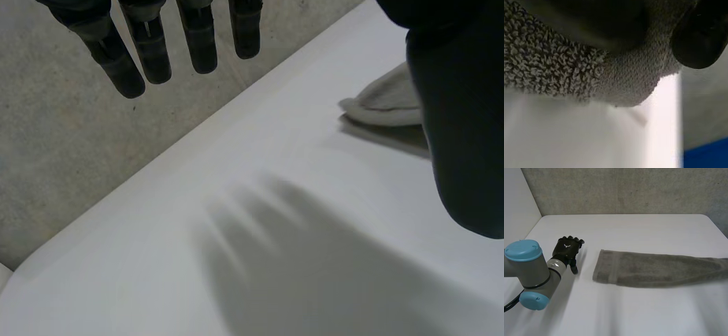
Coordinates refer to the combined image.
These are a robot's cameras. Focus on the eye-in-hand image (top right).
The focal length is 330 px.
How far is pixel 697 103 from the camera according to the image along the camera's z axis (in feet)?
2.999

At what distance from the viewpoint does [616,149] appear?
25.1 centimetres

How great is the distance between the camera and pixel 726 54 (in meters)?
0.797

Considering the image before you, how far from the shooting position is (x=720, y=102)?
0.899m

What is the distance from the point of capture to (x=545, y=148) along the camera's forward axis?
0.697 ft

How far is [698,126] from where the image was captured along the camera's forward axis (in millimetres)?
971

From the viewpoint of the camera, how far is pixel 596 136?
245mm

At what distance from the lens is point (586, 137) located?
238 millimetres

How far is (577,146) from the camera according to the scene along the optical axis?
229mm
